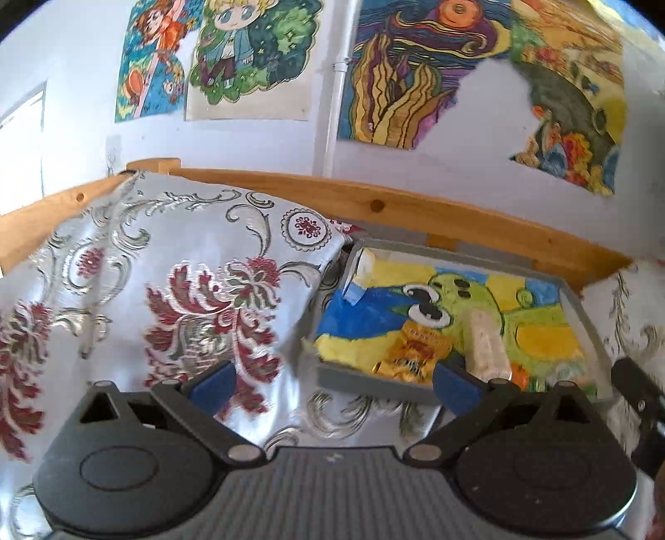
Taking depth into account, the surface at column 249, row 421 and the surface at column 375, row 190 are 0.350 m apart.
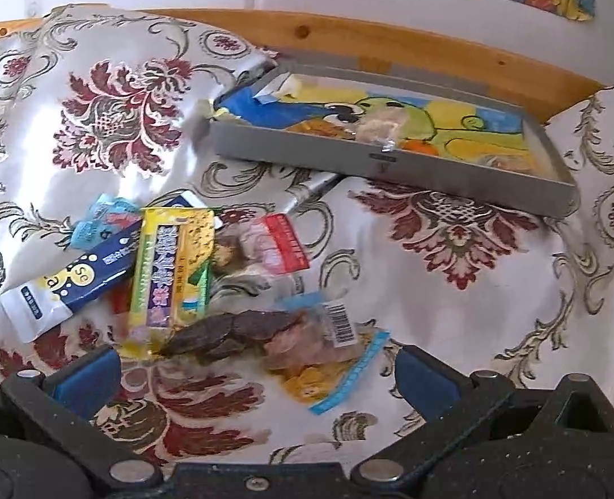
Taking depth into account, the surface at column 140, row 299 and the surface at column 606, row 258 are 0.375 m apart.
